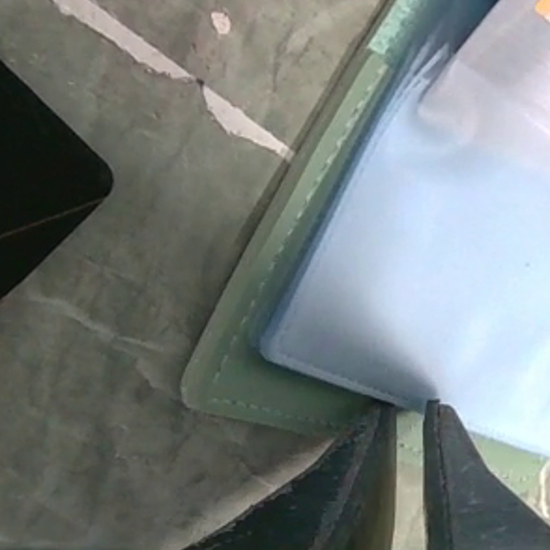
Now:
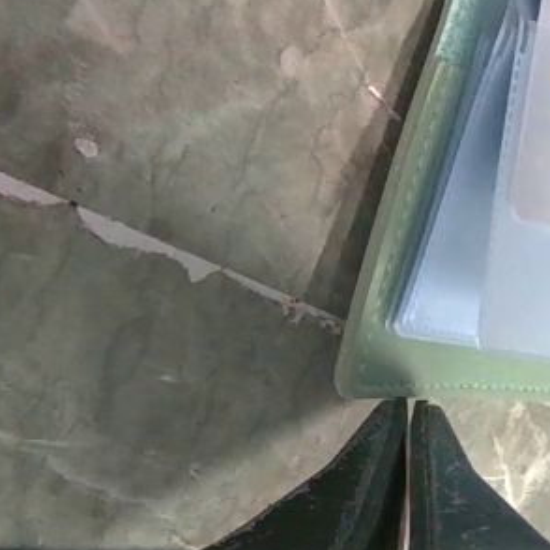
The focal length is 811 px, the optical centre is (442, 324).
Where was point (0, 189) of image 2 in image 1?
[136, 55]
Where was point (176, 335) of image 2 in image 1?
[274, 242]
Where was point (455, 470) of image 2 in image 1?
on the gripper
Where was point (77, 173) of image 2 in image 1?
[208, 49]
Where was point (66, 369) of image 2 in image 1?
[168, 264]
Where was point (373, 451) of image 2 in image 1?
on the gripper
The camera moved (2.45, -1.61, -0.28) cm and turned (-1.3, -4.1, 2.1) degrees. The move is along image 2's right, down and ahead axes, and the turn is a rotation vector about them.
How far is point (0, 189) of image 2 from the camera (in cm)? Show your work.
In image 1: (136, 55)
Lens distortion: small
Without the rotation = (136, 55) rotated by (1.3, 4.1, -2.1) degrees = (189, 51)
Parallax in x = 189 - 0 = 189 px
Pixels from centre = 189 - 442 = -253 px
Depth = (focal length * move right - pixels from centre * move ahead) / parallax = (811 * 2.45 - (-253) * (-0.28)) / 189 = (1986.95 - 70.84) / 189 = 1916.11 / 189 = 10.1 cm
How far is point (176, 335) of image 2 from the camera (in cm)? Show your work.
In image 1: (274, 242)
Lens distortion: small
Without the rotation = (274, 242) rotated by (1.3, 4.1, -2.1) degrees = (330, 230)
Parallax in x = 330 - 176 = 154 px
Pixels from centre = 330 - 442 = -112 px
Depth = (focal length * move right - pixels from centre * move ahead) / parallax = (811 * 2.45 - (-112) * (-0.28)) / 154 = (1986.95 - 31.36) / 154 = 1955.59 / 154 = 12.7 cm
